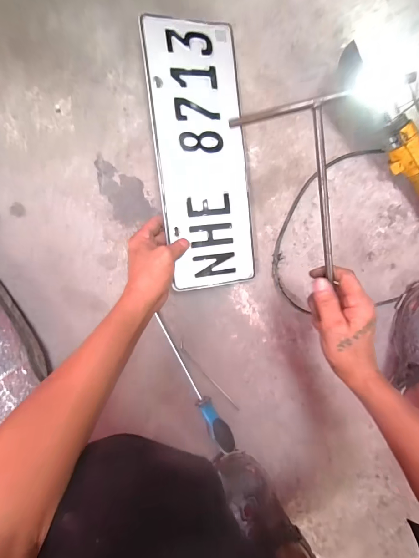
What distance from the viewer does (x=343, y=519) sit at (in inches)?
22.05

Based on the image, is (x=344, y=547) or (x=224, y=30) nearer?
(x=224, y=30)

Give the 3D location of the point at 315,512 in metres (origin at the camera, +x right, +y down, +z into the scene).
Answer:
(0.208, 0.458, 0.561)

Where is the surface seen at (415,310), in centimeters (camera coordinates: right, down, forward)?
(33.4, 5.1, 46.5)

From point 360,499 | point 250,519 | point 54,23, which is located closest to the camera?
point 54,23

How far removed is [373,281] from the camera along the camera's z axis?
494 millimetres

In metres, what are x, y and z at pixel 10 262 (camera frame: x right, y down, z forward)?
(-0.331, -0.027, 0.475)

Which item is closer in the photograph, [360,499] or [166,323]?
[166,323]

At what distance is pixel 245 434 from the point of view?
20.66 inches

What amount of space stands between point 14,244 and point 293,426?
0.586m

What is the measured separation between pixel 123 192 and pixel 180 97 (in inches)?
6.41

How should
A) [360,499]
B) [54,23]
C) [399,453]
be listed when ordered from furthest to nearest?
[360,499] > [54,23] > [399,453]

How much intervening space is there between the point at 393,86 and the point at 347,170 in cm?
12.6

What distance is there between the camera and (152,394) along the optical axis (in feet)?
1.670

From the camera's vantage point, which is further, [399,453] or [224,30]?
[224,30]

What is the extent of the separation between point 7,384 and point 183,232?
15.84 inches

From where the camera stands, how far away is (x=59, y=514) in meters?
0.243

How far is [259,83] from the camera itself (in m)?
0.442

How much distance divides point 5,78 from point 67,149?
12.9 cm

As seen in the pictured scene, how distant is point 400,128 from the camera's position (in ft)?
1.340

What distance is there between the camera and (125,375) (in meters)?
0.493

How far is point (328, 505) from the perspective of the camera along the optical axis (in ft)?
1.831

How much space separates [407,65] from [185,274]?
1.522 ft
